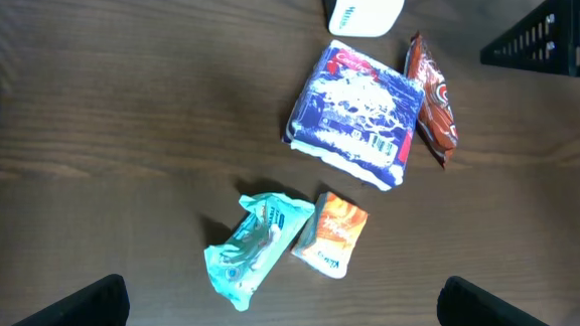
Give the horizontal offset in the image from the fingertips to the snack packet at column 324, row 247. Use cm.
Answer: Close to 4.2 centimetres right.
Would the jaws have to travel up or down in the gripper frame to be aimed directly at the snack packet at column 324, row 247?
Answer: Move the gripper down.
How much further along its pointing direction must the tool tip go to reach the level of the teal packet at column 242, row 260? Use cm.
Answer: About 16.2 centimetres along the axis.
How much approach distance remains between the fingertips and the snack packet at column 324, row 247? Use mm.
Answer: About 186 millimetres.
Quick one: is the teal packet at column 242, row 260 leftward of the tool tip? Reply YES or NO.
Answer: YES
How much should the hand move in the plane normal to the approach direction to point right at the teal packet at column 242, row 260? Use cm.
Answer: Move the gripper 3.5 centimetres left and 12.4 centimetres down.
